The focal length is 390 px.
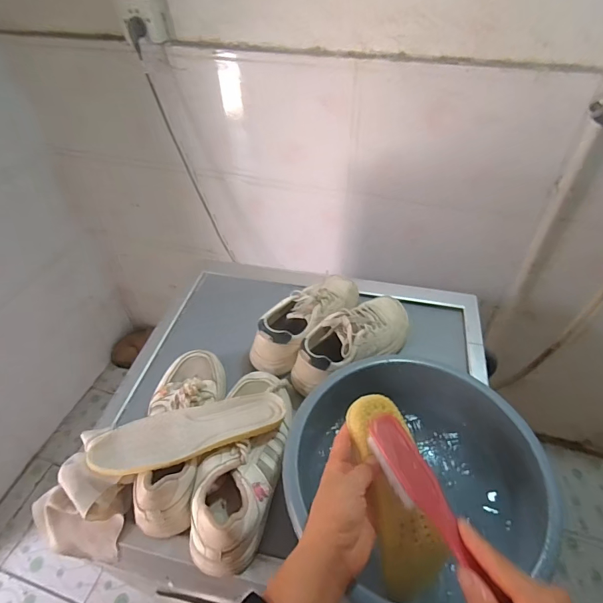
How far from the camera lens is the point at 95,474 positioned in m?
0.47

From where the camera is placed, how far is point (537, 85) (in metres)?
0.74

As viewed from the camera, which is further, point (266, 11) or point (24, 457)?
point (24, 457)

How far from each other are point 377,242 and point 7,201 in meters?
1.08

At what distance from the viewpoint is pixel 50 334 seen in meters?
1.45

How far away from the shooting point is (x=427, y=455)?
1.772 feet

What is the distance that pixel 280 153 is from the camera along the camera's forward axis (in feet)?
3.33

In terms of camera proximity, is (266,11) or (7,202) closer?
(266,11)

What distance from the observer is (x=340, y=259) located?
43.96 inches

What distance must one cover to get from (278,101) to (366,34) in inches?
9.59

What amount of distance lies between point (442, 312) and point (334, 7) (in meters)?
0.65

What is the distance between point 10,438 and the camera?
4.587 ft

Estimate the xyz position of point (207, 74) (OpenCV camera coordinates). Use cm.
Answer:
(-22.6, -54.9, 94.5)

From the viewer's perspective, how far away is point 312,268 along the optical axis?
1.16 meters

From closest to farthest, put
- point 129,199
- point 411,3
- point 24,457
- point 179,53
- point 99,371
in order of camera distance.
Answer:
point 411,3 → point 179,53 → point 129,199 → point 24,457 → point 99,371

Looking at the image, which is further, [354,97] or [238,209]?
[238,209]

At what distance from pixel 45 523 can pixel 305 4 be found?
990 millimetres

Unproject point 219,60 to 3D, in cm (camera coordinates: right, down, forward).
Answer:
(-19.0, -55.6, 90.3)

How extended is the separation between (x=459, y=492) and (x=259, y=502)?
0.26 metres

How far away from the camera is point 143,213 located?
1278 millimetres

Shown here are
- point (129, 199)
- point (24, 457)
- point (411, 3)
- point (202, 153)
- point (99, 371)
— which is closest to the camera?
point (411, 3)

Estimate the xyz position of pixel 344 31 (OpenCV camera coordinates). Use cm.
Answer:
(8.8, -55.6, 80.1)

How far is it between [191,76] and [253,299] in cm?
57.7
